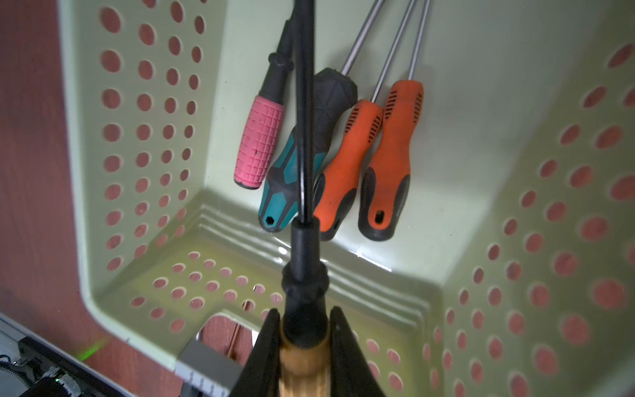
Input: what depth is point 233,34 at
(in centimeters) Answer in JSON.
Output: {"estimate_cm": 14.4}
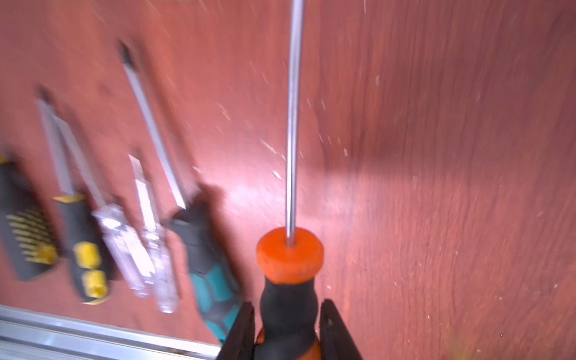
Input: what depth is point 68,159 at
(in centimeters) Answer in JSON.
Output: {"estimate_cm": 18.0}
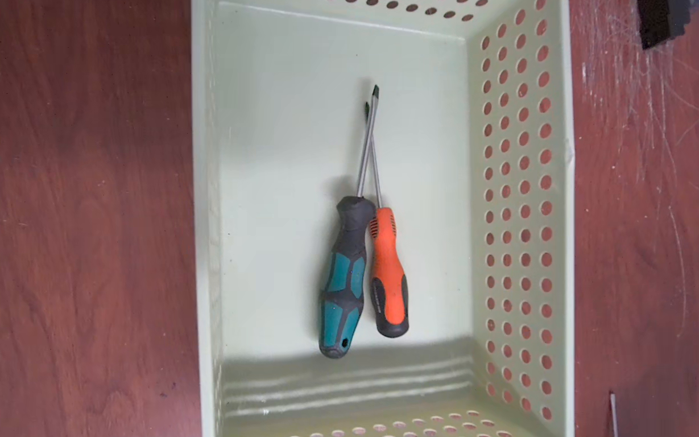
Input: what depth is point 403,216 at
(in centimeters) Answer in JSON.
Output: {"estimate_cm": 29.1}
